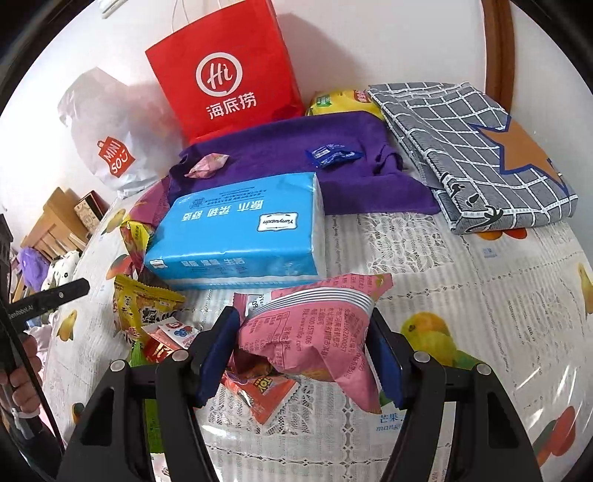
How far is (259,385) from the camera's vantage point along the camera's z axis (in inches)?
5.05

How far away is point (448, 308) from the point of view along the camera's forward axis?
145 mm

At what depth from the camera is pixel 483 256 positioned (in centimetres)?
16.0

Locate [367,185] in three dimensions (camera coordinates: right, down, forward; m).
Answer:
(0.062, -0.062, 0.200)

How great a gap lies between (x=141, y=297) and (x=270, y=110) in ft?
1.104

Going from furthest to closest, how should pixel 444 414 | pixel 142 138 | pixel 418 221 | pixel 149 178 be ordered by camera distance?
pixel 149 178, pixel 142 138, pixel 418 221, pixel 444 414

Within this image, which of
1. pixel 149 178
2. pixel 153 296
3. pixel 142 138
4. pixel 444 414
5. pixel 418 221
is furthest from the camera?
pixel 149 178

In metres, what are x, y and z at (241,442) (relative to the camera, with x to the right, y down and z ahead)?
(-0.041, 0.132, 0.113)

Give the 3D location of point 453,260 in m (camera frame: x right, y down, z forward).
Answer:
(0.133, 0.007, 0.167)

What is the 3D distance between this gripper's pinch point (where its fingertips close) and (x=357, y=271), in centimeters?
7.4

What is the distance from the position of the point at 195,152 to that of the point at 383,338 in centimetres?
43.7

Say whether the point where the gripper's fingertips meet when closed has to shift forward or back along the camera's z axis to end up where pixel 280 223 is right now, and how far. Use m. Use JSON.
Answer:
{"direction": "forward", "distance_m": 0.024}

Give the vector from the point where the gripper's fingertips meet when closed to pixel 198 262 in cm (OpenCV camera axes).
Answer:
(-7.8, -2.9, 3.2)

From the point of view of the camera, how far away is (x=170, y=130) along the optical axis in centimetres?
36.4

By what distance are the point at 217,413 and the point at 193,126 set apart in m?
0.446

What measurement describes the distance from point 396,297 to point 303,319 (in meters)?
0.105

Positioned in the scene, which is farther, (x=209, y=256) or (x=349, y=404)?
(x=209, y=256)

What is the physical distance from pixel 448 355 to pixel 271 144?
1.225 feet

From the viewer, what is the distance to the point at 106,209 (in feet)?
2.122

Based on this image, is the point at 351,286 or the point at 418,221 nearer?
the point at 351,286

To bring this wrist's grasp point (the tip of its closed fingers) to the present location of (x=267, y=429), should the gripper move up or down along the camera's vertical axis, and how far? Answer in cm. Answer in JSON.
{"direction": "down", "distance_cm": 8.2}

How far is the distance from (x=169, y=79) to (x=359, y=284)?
0.439 meters

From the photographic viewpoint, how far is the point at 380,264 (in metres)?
0.183

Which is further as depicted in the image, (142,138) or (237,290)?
(142,138)

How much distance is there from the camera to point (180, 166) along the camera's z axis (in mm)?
322

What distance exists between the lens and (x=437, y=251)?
17.6cm

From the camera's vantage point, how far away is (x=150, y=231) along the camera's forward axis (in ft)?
0.593
